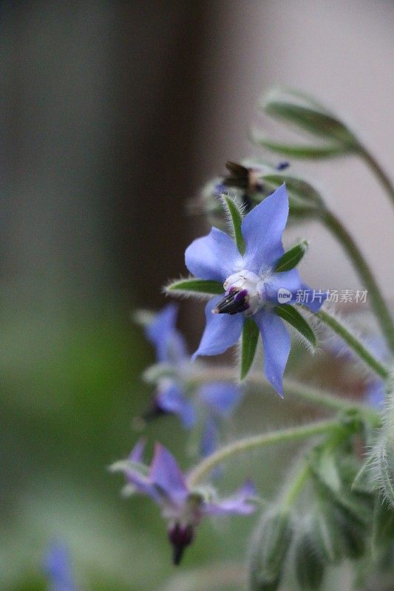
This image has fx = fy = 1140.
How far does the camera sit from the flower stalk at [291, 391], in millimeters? approximately 159 mm
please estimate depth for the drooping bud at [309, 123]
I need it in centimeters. approximately 17.3 cm
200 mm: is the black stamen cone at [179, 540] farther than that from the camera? no
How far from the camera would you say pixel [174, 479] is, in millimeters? approximately 151 mm
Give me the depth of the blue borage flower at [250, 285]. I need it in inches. approximately 5.2 in
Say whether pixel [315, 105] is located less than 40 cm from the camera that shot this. yes
